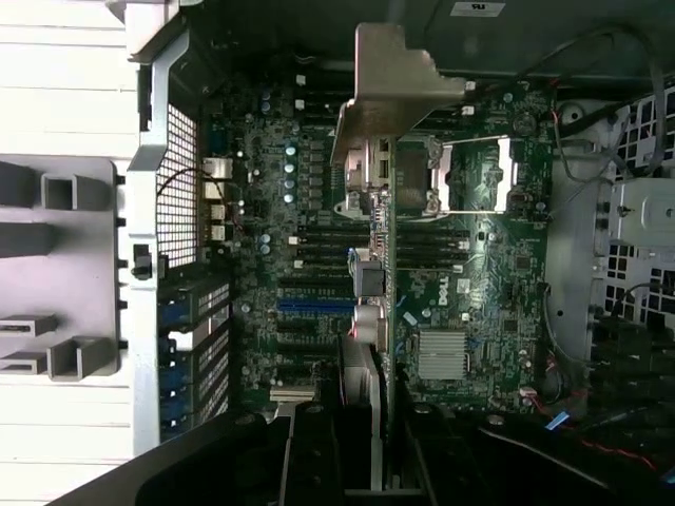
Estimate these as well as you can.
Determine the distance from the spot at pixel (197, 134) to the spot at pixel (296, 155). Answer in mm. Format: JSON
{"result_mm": 85}
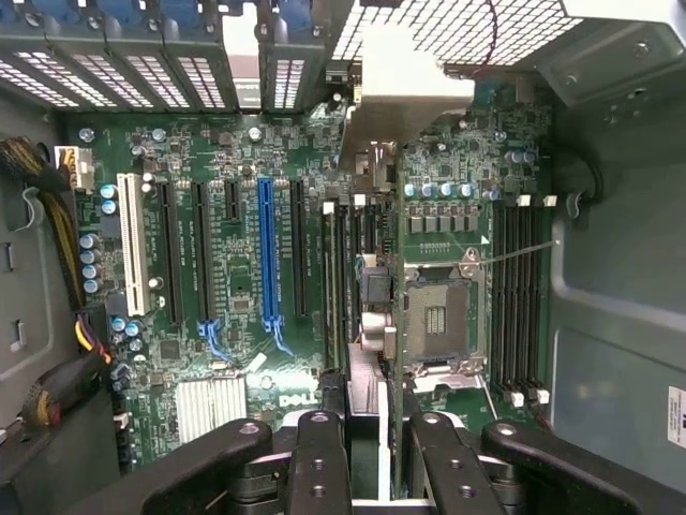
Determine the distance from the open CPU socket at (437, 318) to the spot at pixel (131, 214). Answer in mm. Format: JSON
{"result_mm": 214}
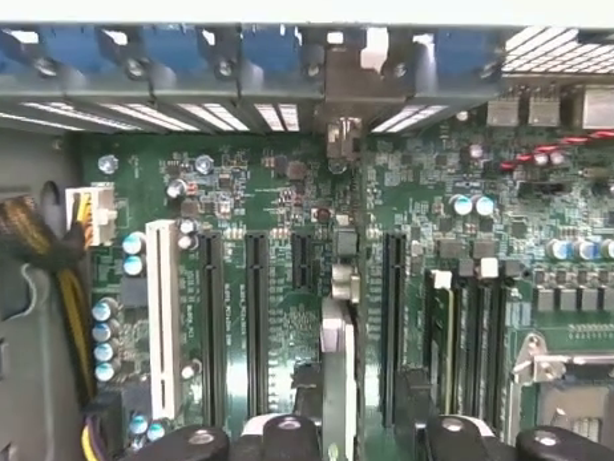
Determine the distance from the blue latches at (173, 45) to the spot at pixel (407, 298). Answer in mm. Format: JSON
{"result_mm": 163}
